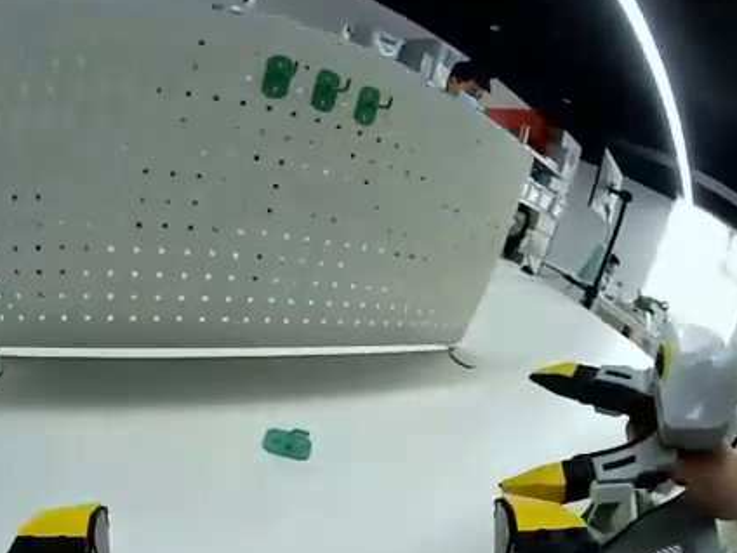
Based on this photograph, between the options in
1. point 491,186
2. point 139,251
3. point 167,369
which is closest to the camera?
point 139,251

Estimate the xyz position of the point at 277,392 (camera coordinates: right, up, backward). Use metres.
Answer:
(-0.098, -0.126, -0.379)

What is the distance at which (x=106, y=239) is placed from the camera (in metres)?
0.282

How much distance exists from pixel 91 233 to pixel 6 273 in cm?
10.5

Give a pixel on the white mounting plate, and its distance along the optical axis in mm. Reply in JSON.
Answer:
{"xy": [174, 202], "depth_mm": 308}

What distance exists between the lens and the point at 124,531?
0.165 m

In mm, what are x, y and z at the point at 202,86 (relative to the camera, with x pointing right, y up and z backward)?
(-138, 179, -278)

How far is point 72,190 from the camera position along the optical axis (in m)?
0.246

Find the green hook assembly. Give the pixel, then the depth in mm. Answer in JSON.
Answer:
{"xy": [289, 444], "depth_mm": 300}

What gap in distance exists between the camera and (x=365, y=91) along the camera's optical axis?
36.3 cm

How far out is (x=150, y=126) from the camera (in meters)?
0.267

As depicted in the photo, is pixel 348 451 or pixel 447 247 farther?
pixel 447 247

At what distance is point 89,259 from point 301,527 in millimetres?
311

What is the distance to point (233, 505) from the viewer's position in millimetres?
227

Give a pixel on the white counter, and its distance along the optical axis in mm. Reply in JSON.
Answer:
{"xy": [139, 498], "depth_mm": 195}

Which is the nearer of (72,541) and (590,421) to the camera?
(72,541)

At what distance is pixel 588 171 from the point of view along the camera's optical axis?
453.8cm

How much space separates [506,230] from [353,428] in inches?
15.92

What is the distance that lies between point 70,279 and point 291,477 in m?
0.286

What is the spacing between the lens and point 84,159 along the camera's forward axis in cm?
24.3
